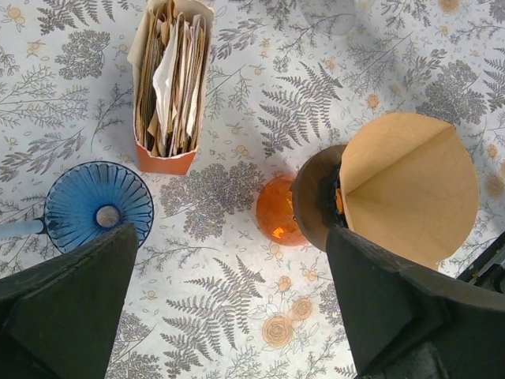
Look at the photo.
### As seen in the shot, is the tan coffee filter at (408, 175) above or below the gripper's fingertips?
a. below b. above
b.

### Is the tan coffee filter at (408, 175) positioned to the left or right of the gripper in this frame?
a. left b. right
b.

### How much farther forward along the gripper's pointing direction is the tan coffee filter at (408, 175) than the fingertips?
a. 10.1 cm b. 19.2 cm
a.

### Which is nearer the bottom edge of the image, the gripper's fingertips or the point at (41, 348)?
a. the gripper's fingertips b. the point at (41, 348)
b.

